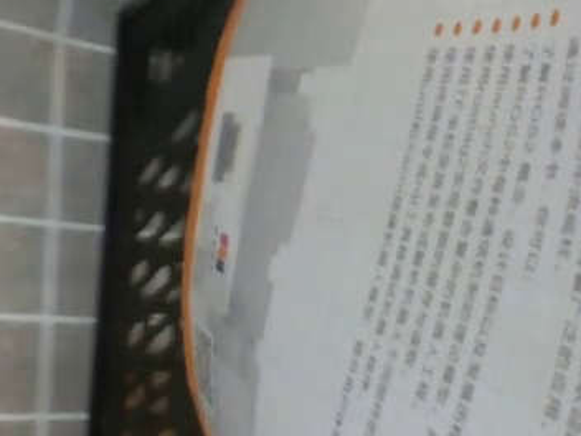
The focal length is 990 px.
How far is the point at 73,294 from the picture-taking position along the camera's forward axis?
0.466 metres

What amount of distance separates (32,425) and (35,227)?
90 millimetres

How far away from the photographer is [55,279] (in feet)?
1.526

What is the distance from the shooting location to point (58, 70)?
0.488 meters

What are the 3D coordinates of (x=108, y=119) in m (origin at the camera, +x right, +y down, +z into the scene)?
(-0.087, -0.047, 0.491)

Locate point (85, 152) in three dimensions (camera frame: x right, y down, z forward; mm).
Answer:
(-97, -30, 485)

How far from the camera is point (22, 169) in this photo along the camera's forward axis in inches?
18.50

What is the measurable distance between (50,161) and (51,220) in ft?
0.093

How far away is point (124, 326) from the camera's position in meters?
0.435

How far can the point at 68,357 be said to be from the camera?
0.460m

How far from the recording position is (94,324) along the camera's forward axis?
1.518 feet

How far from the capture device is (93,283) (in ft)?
1.538

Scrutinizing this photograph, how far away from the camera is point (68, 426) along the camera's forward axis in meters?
0.451

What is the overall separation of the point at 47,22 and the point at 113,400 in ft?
0.604

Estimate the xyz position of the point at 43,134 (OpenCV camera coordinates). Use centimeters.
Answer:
(-11.4, -3.8, 47.9)
